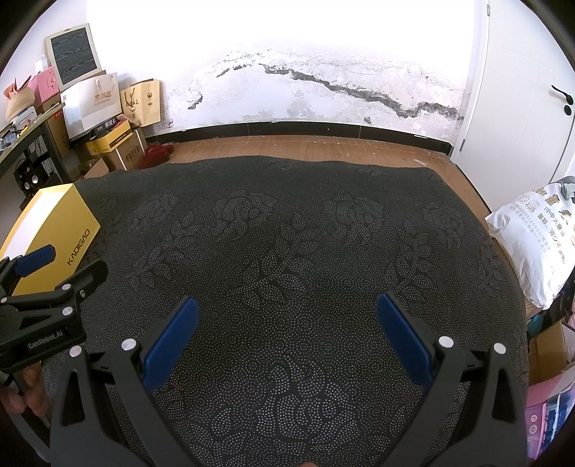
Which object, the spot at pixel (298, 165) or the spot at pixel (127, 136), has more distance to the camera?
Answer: The spot at pixel (127, 136) is more distant.
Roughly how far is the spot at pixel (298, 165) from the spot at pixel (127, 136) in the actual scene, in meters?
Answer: It comes to 1.346 meters.
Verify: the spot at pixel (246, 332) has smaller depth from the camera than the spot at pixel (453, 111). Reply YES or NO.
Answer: YES.
